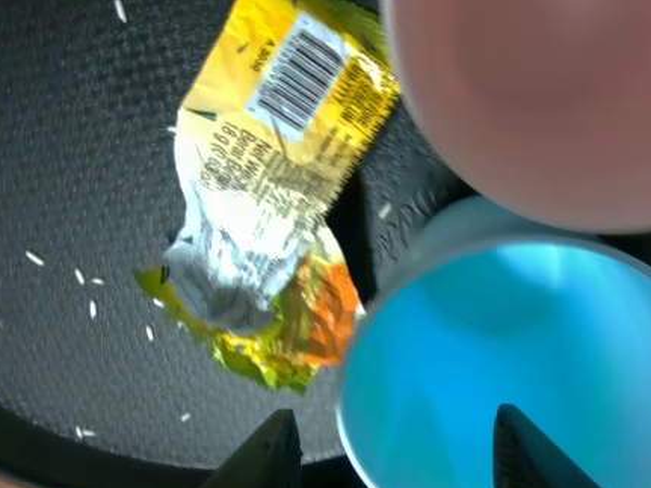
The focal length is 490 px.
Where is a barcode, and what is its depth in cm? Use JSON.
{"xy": [304, 71], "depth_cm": 13.9}
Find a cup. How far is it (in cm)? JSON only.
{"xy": [523, 318], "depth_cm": 17.9}
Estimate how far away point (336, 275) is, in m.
0.165
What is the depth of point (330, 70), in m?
0.141
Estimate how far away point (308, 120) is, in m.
0.142
